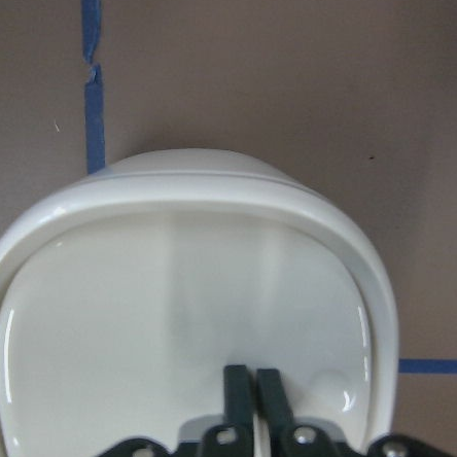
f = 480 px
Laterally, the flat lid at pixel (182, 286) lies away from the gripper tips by 2.1 cm to the left.
